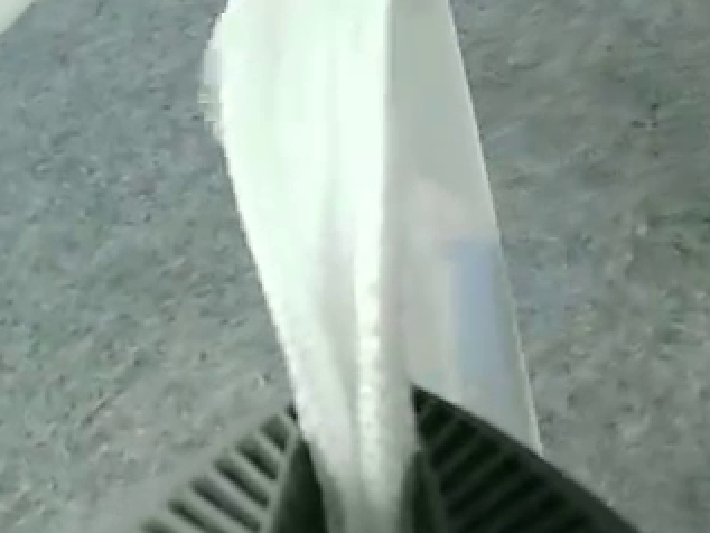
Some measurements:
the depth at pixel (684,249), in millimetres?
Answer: 312 mm.
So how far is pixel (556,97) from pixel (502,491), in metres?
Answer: 0.274 m.
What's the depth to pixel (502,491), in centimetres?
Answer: 10.6 cm.
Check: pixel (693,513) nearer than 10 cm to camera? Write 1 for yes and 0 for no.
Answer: 0
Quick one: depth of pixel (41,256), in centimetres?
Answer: 39.7 cm.
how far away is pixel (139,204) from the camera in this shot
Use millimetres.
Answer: 395 mm.
